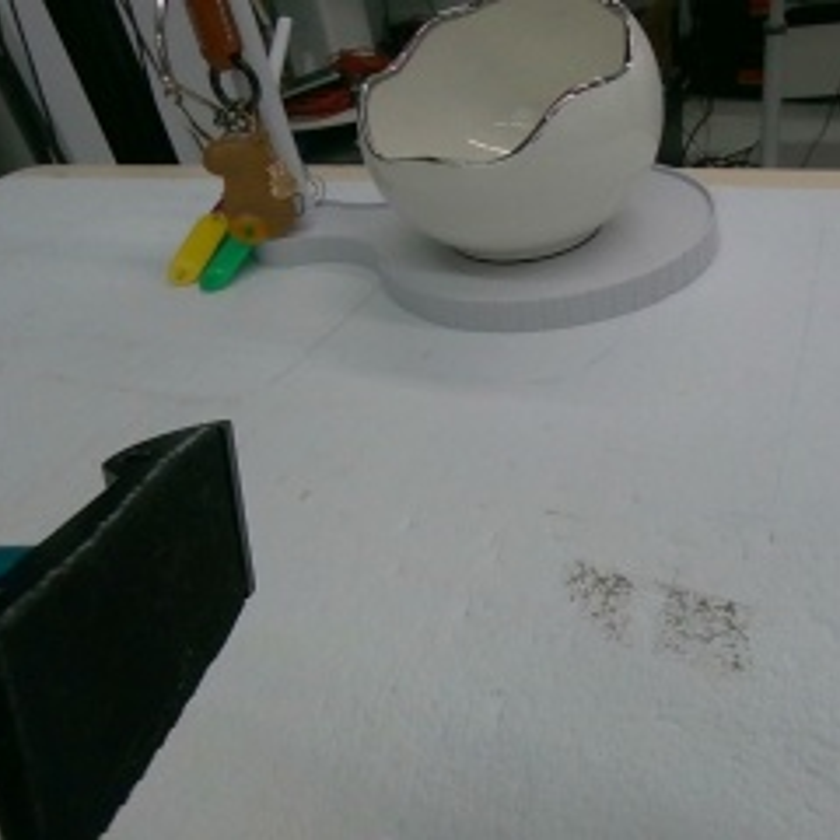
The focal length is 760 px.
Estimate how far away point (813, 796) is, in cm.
15.7
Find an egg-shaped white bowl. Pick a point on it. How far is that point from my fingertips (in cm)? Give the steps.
Where the fingertips would meet: at (584, 463), depth ≈ 11.2 cm
Egg-shaped white bowl: at (512, 113), depth ≈ 38.2 cm
Forward = object depth - fingertip depth = 38.2 - 11.2 = 27.0 cm
Right of the fingertips ≈ -1.5 cm
Down from the fingertips ≈ -16.0 cm
Total distance = √(forward² + right² + down²) = √(27.0² + (-1.5)² + (-16.0)²) = 31.4 cm
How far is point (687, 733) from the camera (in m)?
0.17
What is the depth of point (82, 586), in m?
0.06
